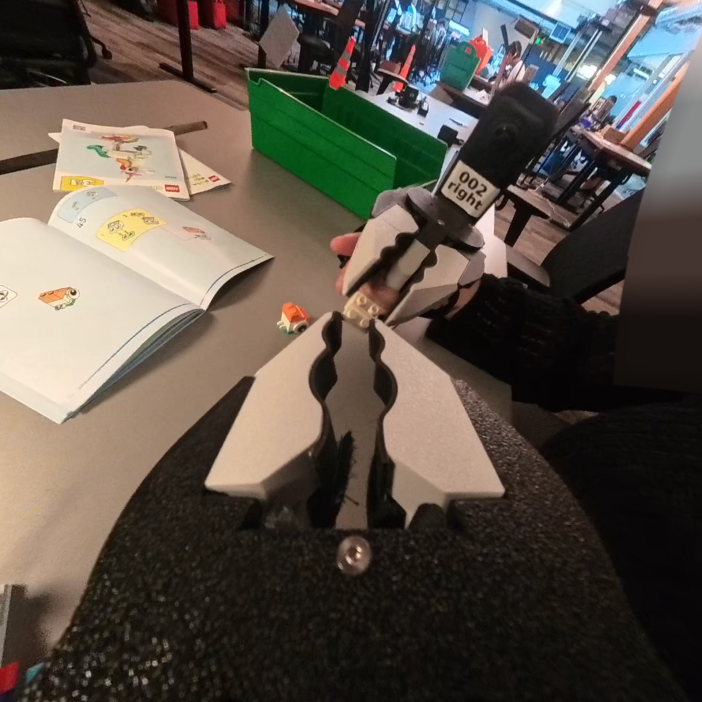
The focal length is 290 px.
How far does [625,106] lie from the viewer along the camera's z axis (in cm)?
433.9

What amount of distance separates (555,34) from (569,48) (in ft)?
0.925

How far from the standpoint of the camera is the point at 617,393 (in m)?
0.304

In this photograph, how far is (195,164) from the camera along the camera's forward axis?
16.50 inches

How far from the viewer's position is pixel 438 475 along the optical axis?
6.7 centimetres

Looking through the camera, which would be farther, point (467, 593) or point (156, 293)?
point (156, 293)

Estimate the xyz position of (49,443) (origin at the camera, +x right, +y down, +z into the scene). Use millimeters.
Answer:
(-182, 56, 178)

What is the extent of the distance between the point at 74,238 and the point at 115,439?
207mm

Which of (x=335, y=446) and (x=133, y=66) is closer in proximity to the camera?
(x=335, y=446)

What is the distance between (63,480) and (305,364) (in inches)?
7.06

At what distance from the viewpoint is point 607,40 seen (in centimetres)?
406.1

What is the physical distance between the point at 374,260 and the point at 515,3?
6.541 m

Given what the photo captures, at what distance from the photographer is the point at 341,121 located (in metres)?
0.592

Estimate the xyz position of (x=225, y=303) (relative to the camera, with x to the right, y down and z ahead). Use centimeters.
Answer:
(-12.2, -4.6, 28.6)

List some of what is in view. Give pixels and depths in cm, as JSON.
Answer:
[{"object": "tabletop", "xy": [289, 212], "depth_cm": 42.4}, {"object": "small white plate", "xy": [361, 310], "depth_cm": 16.6}, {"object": "open booklet", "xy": [114, 281], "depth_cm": 24.6}, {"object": "small orange build", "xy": [292, 317], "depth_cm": 27.1}, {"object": "green bin", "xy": [342, 144], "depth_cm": 42.0}]

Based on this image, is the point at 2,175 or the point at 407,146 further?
the point at 407,146

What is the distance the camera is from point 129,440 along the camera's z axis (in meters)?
0.192

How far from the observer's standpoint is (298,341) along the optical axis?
0.370 feet
